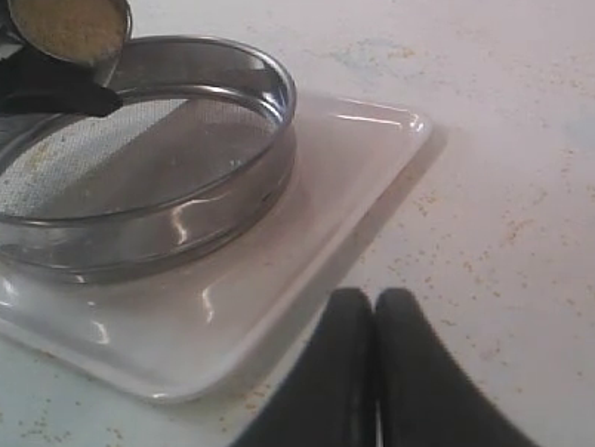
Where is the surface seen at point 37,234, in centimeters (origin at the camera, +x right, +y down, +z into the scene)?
(-12.6, 0.5, 37.3)

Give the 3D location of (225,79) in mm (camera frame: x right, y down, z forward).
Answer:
(-49, -99, 498)

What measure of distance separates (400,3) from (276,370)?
426 millimetres

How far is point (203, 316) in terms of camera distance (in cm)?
37.5

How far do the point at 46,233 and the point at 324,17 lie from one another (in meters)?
0.37

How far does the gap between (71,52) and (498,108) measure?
10.81 inches

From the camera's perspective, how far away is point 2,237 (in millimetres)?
389

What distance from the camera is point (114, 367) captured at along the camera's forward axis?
358 millimetres

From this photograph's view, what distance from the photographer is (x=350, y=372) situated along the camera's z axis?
9.1 cm

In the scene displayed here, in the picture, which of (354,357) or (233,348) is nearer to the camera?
(354,357)

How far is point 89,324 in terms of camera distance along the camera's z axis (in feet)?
1.26

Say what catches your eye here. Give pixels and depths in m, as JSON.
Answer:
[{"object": "tray", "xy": [284, 264], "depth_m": 0.395}, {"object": "sieve", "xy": [184, 199], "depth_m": 0.369}, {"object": "small steel cup", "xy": [70, 14], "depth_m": 0.364}]

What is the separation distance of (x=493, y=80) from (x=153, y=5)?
39.2 cm

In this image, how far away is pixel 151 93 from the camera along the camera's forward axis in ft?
1.74

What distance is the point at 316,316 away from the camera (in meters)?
0.36

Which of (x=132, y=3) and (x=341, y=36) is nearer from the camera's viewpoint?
(x=341, y=36)

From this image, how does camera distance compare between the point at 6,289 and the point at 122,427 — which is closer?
the point at 122,427

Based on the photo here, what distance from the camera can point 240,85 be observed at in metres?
0.49
